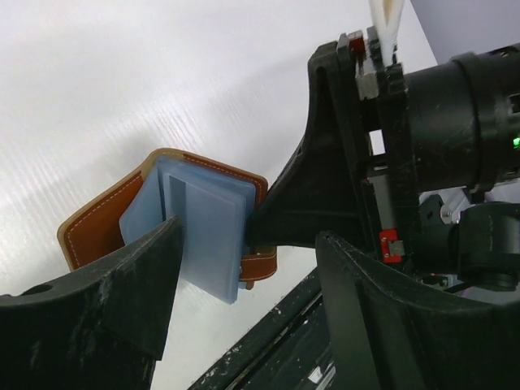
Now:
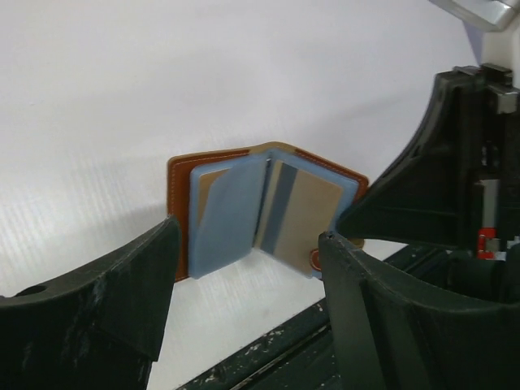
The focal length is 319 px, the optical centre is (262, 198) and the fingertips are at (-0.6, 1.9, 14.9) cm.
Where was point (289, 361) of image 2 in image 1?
[252, 378]
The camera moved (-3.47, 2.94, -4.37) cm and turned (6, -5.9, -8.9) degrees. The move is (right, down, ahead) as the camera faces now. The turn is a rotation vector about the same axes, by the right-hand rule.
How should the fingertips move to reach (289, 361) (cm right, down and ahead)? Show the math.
In image 1: (252, 378)
Lens distortion: small
Corrected for the turn = (252, 378) rotated by (-6, 5.9, 8.9) degrees = (253, 423)
Disparity in y = 423 - 361 = 62 px
Pixels from centre = 423 - 198 = 225 px
Depth = (focal length * move down - pixels from centre * move ahead) / disparity = (319 * 2.94 - 225 * (-4.37)) / 62 = (937.86 - (-983.25)) / 62 = 1921.11 / 62 = 31.0 cm
Right of the camera: about 2.7 cm
Down from the camera: about 16.0 cm
Offset = (right, down, depth) - fingertips = (2.7, 16.0, 31.0) - (-0.6, 1.9, 14.9) = (3.3, 14.1, 16.1) cm
Between the fingers? no
